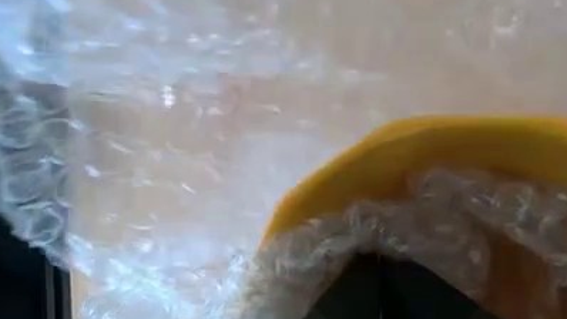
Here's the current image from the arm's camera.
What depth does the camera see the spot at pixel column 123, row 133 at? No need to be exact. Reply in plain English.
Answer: It's 0.25 m away.
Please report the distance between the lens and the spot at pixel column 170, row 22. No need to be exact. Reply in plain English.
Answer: That's 0.25 m.
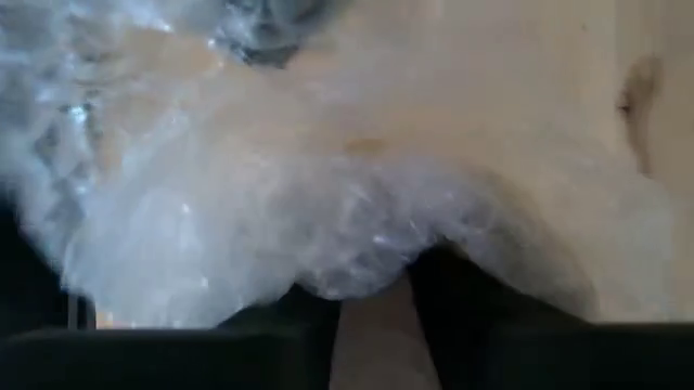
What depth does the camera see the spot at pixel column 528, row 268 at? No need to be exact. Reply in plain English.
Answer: It's 0.15 m away.
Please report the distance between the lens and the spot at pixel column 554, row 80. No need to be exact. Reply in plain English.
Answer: That's 0.16 m.
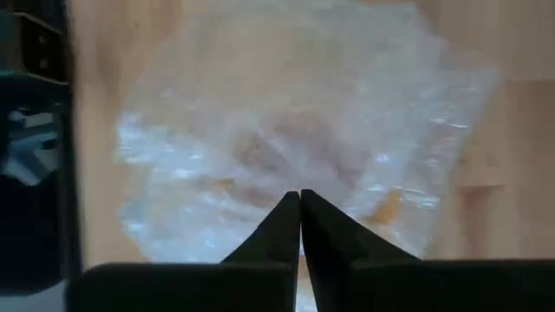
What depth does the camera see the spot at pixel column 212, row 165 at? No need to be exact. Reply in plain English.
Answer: It's 0.23 m away.
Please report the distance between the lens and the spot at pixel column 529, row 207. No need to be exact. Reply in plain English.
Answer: That's 0.23 m.
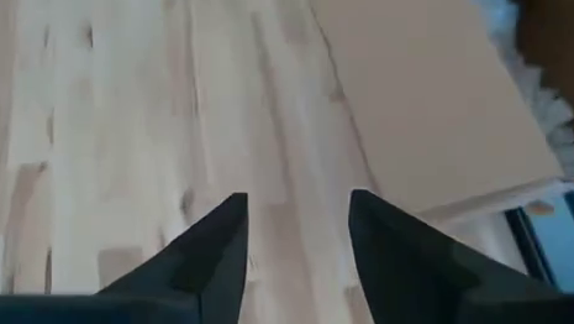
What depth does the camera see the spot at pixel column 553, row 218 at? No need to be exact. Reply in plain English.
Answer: It's 0.61 m away.
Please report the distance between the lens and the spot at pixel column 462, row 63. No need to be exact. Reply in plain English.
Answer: That's 0.29 m.
